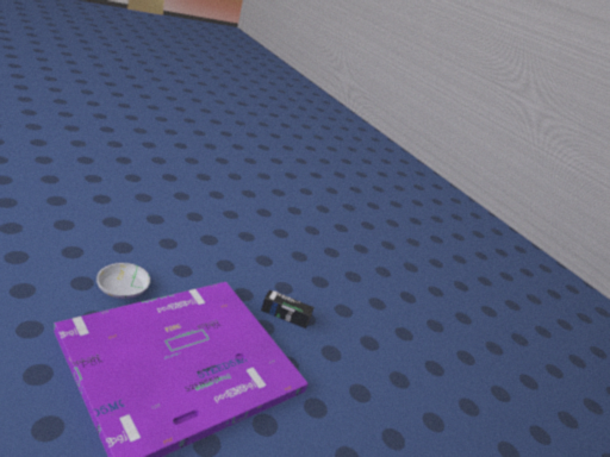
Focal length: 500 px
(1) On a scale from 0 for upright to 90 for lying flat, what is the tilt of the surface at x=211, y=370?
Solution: 90°
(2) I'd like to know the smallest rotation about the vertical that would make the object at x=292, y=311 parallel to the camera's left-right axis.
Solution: 15°
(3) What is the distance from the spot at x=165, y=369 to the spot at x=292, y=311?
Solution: 6 inches
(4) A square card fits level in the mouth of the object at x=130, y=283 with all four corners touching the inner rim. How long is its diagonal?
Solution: 2 inches
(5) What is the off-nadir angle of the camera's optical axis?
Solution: 60°
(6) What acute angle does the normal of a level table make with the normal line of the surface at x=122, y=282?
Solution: 0°
